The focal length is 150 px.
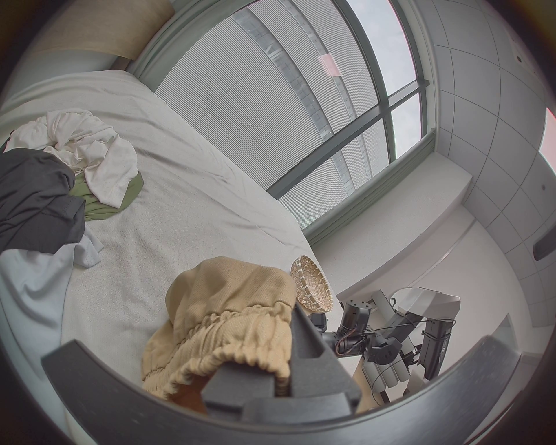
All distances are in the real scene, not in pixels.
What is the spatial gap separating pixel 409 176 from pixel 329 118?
160.2 centimetres

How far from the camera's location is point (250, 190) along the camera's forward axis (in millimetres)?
976

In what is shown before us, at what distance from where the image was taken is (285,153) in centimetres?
135.1

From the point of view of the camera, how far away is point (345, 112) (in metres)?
1.201

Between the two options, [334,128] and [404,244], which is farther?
[404,244]

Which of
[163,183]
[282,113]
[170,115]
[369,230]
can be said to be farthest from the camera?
[369,230]

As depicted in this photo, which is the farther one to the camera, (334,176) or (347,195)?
(347,195)

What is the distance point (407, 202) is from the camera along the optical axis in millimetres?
1672

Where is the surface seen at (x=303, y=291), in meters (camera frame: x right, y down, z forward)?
(0.094, 0.252, 0.519)

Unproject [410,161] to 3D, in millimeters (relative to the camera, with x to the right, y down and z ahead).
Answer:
(1935, -894, 1633)

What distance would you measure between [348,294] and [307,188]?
1.681 m

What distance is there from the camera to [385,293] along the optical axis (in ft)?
6.453

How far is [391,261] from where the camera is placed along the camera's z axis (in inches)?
66.84

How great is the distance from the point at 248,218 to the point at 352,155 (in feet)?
4.703

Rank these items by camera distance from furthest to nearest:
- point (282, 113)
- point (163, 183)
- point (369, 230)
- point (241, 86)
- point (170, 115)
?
point (369, 230)
point (282, 113)
point (241, 86)
point (170, 115)
point (163, 183)

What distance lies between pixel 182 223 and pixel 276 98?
1187 mm

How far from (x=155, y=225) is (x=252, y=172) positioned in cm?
119.1

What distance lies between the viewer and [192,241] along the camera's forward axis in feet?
1.077

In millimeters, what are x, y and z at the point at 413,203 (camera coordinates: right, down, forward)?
(1874, -268, 1617)

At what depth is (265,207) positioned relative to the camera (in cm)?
101.3

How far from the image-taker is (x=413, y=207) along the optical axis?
1.605 meters

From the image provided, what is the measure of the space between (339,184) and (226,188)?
1437mm

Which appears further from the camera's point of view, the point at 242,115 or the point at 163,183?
the point at 242,115
